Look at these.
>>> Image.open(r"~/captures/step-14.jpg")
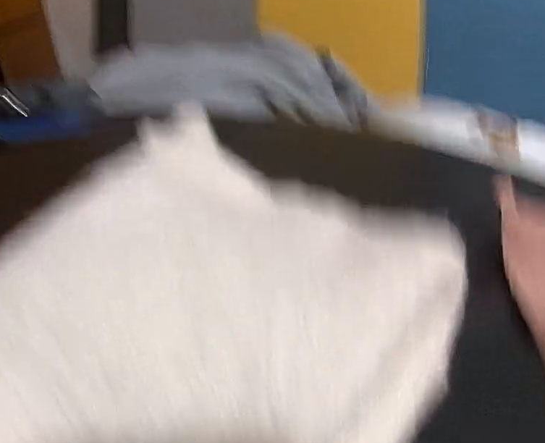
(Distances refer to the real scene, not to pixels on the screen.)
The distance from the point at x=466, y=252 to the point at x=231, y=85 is 25.9 inches.
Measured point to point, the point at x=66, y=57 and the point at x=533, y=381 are 73.4 inches apart.
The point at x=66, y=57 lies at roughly 63.6 inches from the camera.
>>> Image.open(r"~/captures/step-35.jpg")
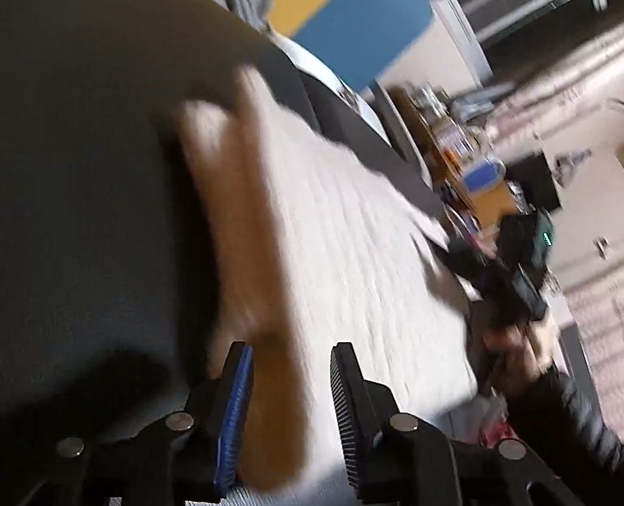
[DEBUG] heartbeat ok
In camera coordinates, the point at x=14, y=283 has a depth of 4.0 inches.
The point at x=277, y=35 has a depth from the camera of 33.3 inches.
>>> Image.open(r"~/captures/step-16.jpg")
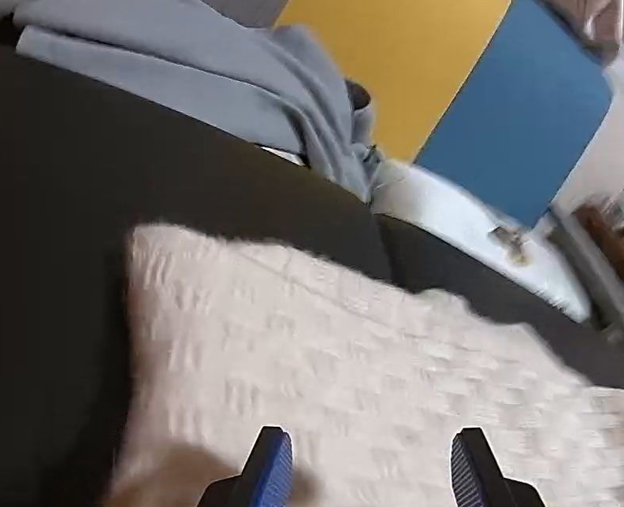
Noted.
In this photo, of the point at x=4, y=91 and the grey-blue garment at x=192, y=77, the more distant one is the grey-blue garment at x=192, y=77.
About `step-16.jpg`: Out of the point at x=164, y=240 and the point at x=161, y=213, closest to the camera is the point at x=164, y=240.
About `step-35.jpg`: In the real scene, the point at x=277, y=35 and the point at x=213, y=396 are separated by 38.4 inches, point to point.
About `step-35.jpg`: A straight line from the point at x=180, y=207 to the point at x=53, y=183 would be 2.9 inches long.
